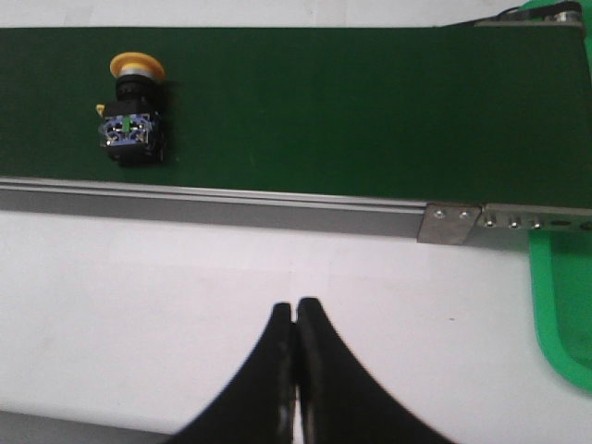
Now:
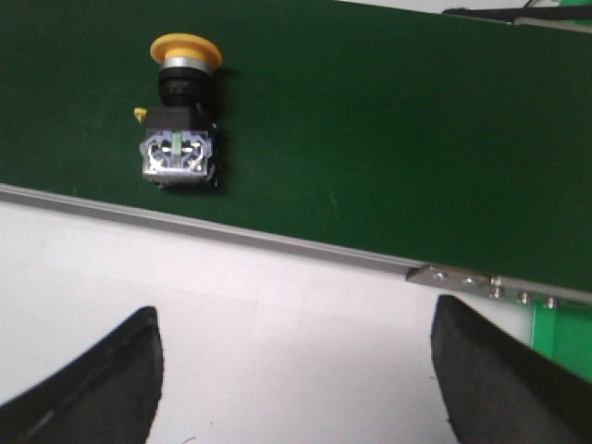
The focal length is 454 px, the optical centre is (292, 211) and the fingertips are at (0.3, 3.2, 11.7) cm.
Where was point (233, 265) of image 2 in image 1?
[267, 245]
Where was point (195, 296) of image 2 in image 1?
[237, 272]
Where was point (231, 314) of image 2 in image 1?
[269, 284]
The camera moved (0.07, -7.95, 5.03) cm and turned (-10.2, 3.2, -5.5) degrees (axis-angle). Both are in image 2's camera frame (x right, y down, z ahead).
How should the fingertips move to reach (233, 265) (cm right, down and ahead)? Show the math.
Same point in image 1: (267, 245)
Lens distortion: small
Without the rotation = (267, 245) rotated by (10.2, -3.2, 5.5) degrees = (242, 160)
Disparity in y = 160 − 265 = -105 px
Pixels from centre = 160 − 211 = -51 px
Depth = (focal length × move down − pixels from centre × move ahead) ÷ disparity = (454 × (-7.95) − (-51) × 5.03) ÷ (-105) = (-3609.3 − (-256.53)) ÷ (-105) = -3352.77 ÷ (-105) = 31.9 cm
Right of the camera = (x − centre x) × depth ÷ focal length = (233 − 292) × 31.9 ÷ 454 = -4.1 cm
Down from the camera = (y − centre y) × depth ÷ focal length = (265 − 211) × 31.9 ÷ 454 = 3.8 cm
From the fingertips = (right, down, depth) − fingertips = (-4.1, 3.8, 31.9) − (0.3, 3.2, 11.7) = (-4.4, 0.6, 20.2) cm
Is that point where the fingertips would close? no
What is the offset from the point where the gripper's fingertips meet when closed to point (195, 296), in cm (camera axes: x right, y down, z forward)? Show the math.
Same point in image 1: (237, 272)
Lens distortion: small
Without the rotation = (237, 272) rotated by (10.2, -3.2, 5.5) degrees = (210, 184)
Disparity in y = 184 − 296 = -112 px
Pixels from centre = 184 − 211 = -27 px
Depth = (focal length × move down − pixels from centre × move ahead) ÷ disparity = (454 × (-7.95) − (-27) × 5.03) ÷ (-112) = (-3609.3 − (-135.81)) ÷ (-112) = -3473.49 ÷ (-112) = 31.0 cm
Right of the camera = (x − centre x) × depth ÷ focal length = (195 − 292) × 31.0 ÷ 454 = -6.6 cm
Down from the camera = (y − centre y) × depth ÷ focal length = (296 − 211) × 31.0 ÷ 454 = 5.8 cm
From the fingertips = (right, down, depth) − fingertips = (-6.6, 5.8, 31.0) − (0.3, 3.2, 11.7) = (-6.9, 2.6, 19.3) cm
Is that point where the fingertips would close? no
